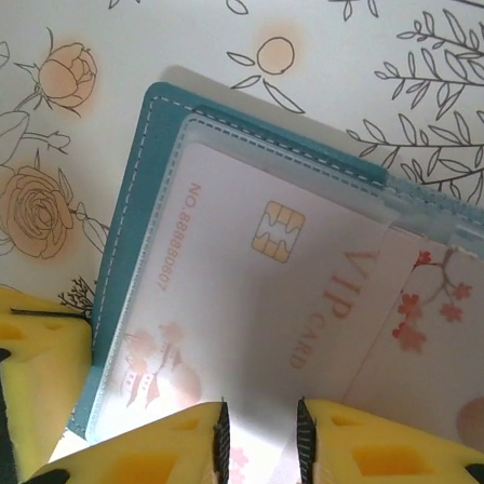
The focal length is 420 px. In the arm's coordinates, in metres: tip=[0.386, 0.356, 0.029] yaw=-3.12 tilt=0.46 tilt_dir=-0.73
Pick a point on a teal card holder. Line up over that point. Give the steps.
Teal card holder: pixel (122, 254)
Spot straight below the gripper: (273, 406)
Error right in the picture ≈ -0.042 m
Error up in the picture ≈ 0.035 m
Picture right, in the arm's axes = (cos(yaw), sin(yaw)) = (cos(-3.12), sin(-3.12)) = (-1.000, -0.022)
Picture up, in the arm's axes = (-sin(yaw), cos(yaw)) = (0.022, -1.000)
Move = error right * picture right + error up * picture up = -0.042 * (-1.000, -0.022) + 0.035 * (0.022, -1.000) = (0.043, -0.034) m
Goal = tip + move = (0.386, 0.356) + (0.043, -0.034) = (0.429, 0.322) m
Distance to move = sqrt(0.043^2 + (-0.034)^2) = 0.055 m
Lined up already (within 0.02 m)? 0.055 >= 0.02, so no
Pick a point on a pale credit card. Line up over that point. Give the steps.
Pale credit card: pixel (267, 292)
Spot straight below the gripper: (273, 406)
Error right in the picture ≈ -0.001 m
Error up in the picture ≈ 0.028 m
Picture right, in the arm's axes = (cos(yaw), sin(yaw)) = (cos(-3.12), sin(-3.12)) = (-1.000, -0.022)
Picture up, in the arm's axes = (-sin(yaw), cos(yaw)) = (0.022, -1.000)
Move = error right * picture right + error up * picture up = -0.001 * (-1.000, -0.022) + 0.028 * (0.022, -1.000) = (0.002, -0.028) m
Goal = tip + move = (0.386, 0.356) + (0.002, -0.028) = (0.388, 0.328) m
Distance to move = sqrt(0.002^2 + (-0.028)^2) = 0.028 m
Lined up already (within 0.02 m)? 0.028 >= 0.02, so no
